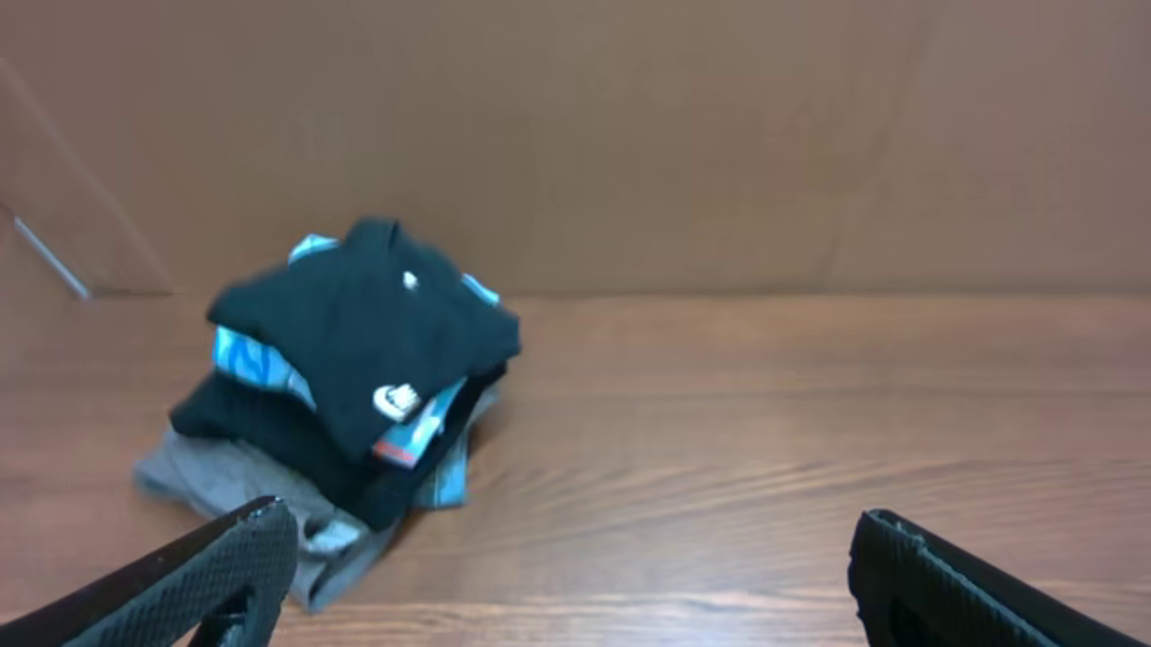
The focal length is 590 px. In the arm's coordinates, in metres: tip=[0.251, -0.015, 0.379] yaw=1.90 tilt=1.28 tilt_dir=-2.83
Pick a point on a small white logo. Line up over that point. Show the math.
Small white logo: at (398, 398)
Going straight down, the gripper lands: below the picture
Error right in the picture ≈ -0.112 m
Error up in the picture ≈ 0.215 m
Picture right, in the arm's axes = (cos(yaw), sin(yaw)) = (cos(1.90), sin(1.90)) = (-0.323, 0.946)
Picture up, in the arm's axes = (-sin(yaw), cos(yaw)) = (-0.946, -0.323)
Move = error right × picture right + error up × picture up = -0.112 × (-0.323, 0.946) + 0.215 × (-0.946, -0.323) = (-0.167, -0.175) m
Target = tip + move = (0.251, -0.015) + (-0.167, -0.175) = (0.084, -0.190) m
Length of the move = √((-0.167)² + (-0.175)²) = 0.242 m
Lined up before moving (within 0.02 m)? 0.242 ≥ 0.02, so no
